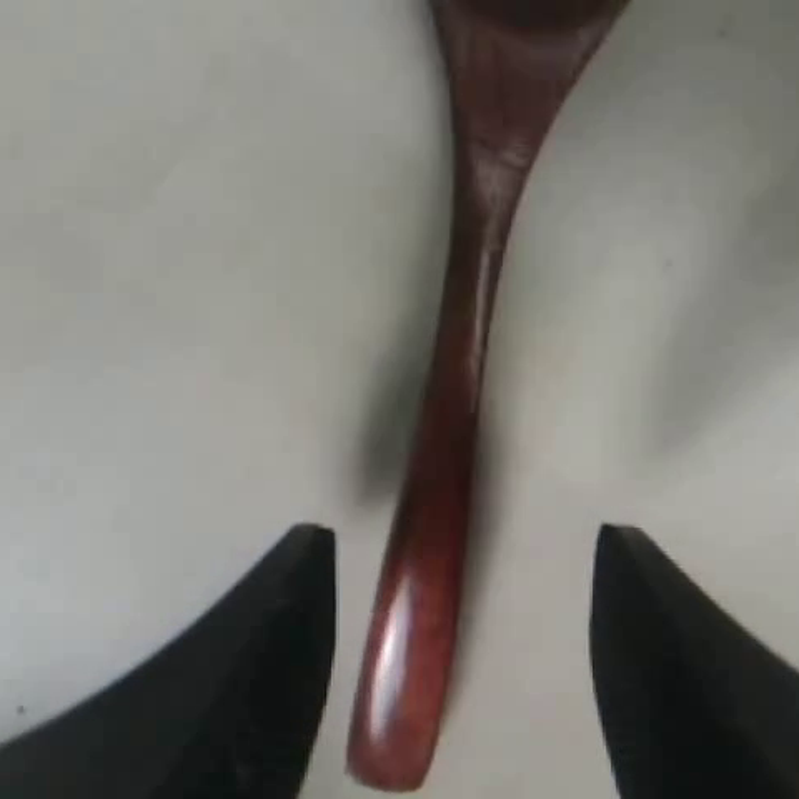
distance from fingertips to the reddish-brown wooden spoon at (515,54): 3.0 in
